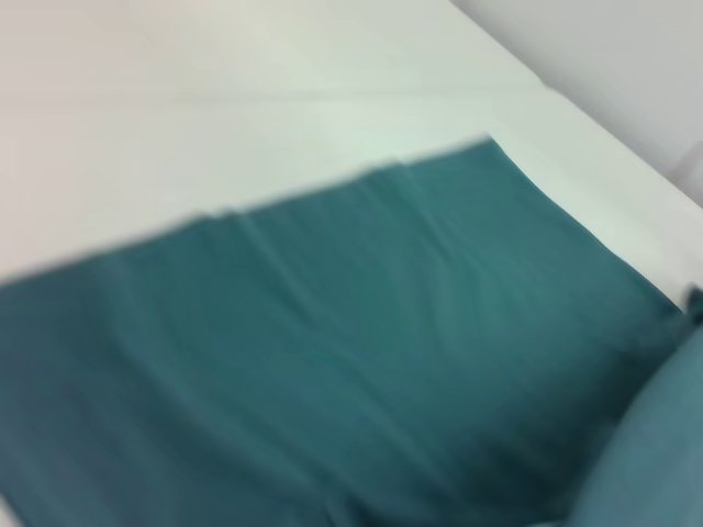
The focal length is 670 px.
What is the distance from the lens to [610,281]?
55.6 centimetres

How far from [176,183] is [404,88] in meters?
0.343

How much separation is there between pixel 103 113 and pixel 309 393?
0.223 meters

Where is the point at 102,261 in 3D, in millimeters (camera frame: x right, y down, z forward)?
(-120, -3, 333)

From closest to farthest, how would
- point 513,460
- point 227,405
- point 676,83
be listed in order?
point 227,405
point 513,460
point 676,83

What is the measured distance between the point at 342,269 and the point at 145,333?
13.5 cm

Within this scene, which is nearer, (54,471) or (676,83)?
(54,471)

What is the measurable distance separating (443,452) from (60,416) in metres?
0.184

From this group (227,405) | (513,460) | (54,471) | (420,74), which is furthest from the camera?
(420,74)

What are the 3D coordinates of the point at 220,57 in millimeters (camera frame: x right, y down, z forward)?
(-99, -169, 538)

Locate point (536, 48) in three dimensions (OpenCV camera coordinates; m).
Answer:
(0.269, -0.308, 0.945)

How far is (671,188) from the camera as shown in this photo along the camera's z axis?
2.705ft

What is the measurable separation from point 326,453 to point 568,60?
782 millimetres

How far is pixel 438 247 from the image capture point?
18.84 inches

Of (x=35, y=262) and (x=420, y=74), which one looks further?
(x=420, y=74)

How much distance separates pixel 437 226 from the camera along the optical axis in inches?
19.61

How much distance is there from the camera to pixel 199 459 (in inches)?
10.81

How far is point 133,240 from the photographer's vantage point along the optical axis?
352mm

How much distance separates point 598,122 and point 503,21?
20.2cm

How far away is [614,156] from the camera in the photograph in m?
0.815

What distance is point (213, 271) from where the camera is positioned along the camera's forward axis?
36.1 centimetres

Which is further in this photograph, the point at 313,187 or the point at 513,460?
the point at 313,187

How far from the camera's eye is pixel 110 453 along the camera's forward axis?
0.867 feet
